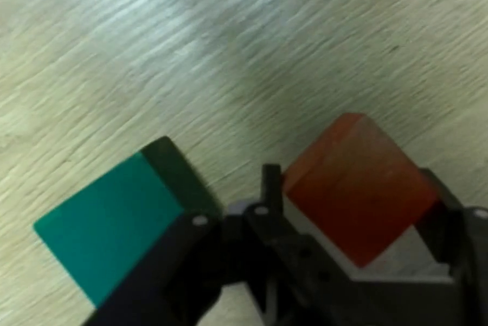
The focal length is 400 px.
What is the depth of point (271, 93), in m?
0.194
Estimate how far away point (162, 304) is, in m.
0.085
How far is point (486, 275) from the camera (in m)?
0.089
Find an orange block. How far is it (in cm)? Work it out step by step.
Pixel: (357, 186)
Endpoints: (314, 142), (401, 233)
Span in the image = sqrt((401 - 314)^2 + (233 - 142)^2) = 126 px
True span: about 4.6 cm
Distance from the camera = focal length * true span / span in the image = 400 * 4.6 / 126 = 14.6 cm
